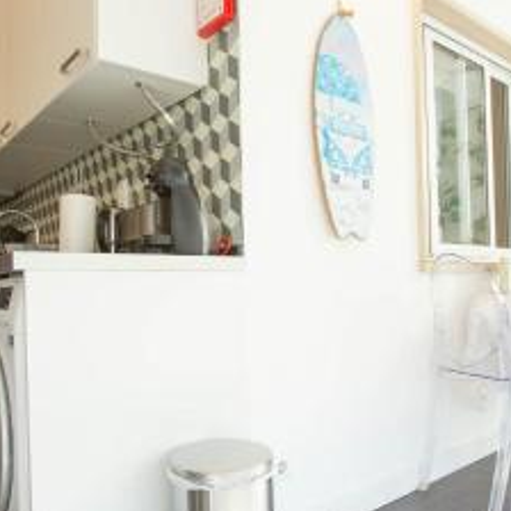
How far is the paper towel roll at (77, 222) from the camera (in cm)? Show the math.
Edges: (78, 193), (77, 252)
Actual size ≈ 23.4 cm
Size in pixels = √((78 − 77)² + (252 − 193)²) = 59 px
Focal length ≈ 510 px
Distance from the camera = focal length × actual size / size in pixels = 510 × 23.4 / 59 = 202.3 cm
